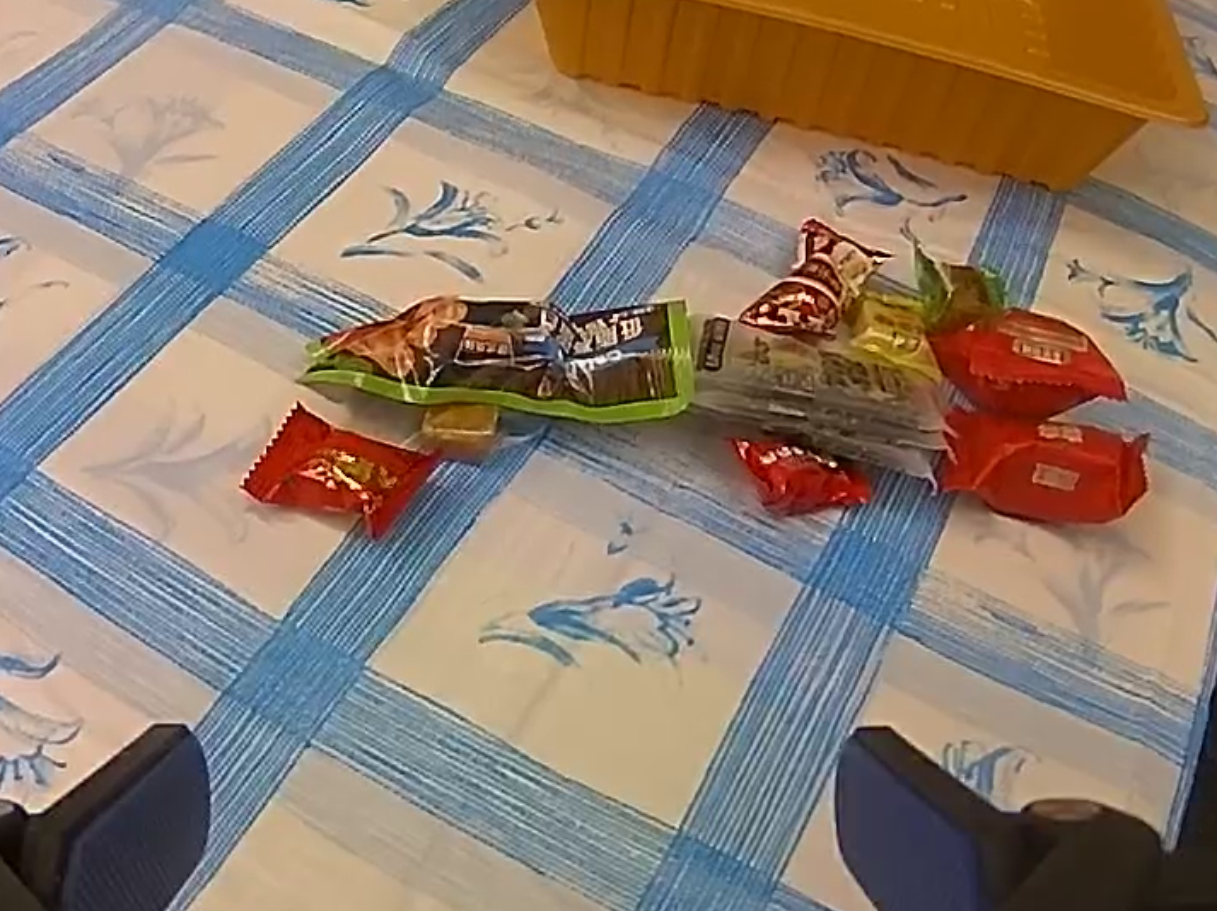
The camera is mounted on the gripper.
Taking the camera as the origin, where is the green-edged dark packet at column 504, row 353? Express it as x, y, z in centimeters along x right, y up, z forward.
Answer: [-0.5, 2.3, 36.0]
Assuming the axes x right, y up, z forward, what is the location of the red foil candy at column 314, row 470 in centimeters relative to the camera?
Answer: [-5.7, -0.9, 34.5]
